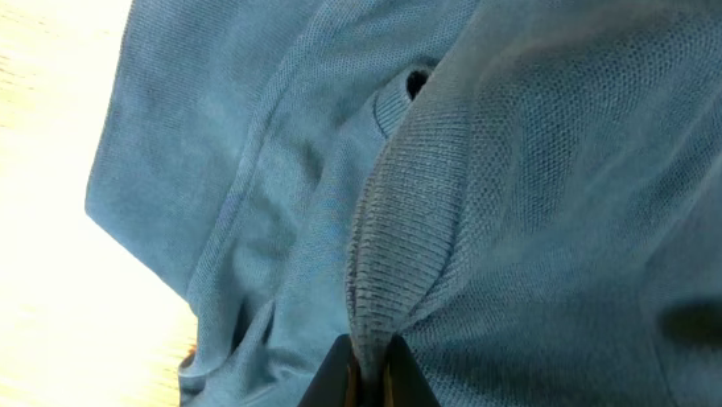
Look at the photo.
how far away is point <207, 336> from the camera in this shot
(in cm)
about 21.8 cm
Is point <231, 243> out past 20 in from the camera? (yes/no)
no
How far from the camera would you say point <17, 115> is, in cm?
about 20.2 cm
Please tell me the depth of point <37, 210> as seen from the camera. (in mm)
about 222 mm
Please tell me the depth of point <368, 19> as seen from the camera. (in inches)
about 6.7 in
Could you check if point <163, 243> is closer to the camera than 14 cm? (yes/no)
no
